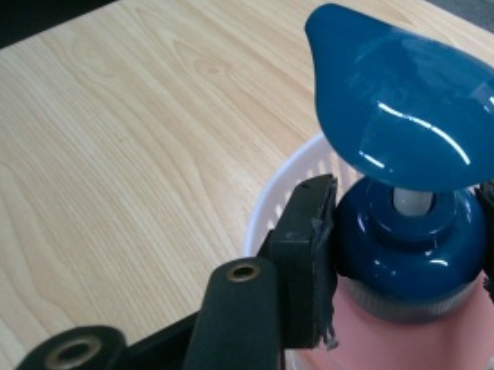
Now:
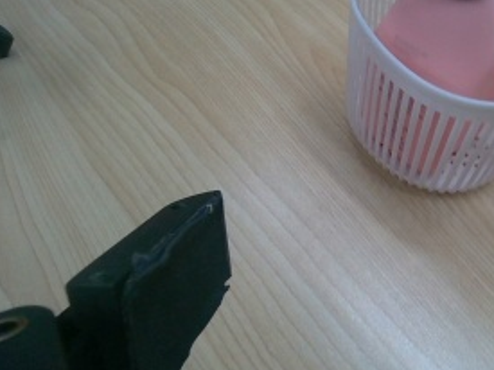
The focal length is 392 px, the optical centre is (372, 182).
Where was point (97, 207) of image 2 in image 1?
out of view
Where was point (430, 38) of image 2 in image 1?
out of view
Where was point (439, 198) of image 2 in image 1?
out of view
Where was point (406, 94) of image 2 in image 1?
out of view
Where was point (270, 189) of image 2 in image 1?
out of view
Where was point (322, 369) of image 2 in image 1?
out of view
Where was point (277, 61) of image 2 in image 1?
[200, 243]
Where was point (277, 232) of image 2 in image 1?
out of view
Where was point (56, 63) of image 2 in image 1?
out of view
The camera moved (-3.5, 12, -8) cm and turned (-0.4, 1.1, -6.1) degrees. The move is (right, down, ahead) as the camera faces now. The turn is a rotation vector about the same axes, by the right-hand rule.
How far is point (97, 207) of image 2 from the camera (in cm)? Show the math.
In image 1: out of view, so can't triangulate
Depth by eye ~ 23.2 cm
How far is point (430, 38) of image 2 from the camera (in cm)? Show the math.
In image 1: out of view, so can't triangulate
Depth by eye ~ 18.6 cm
